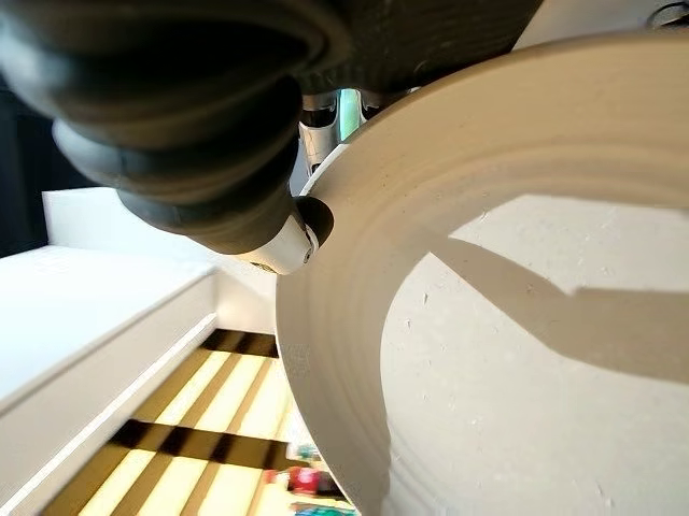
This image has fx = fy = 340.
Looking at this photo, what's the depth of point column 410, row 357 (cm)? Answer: 16.6 cm
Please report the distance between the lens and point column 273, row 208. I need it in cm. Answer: 7.8 cm
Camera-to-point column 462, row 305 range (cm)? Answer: 14.8 cm
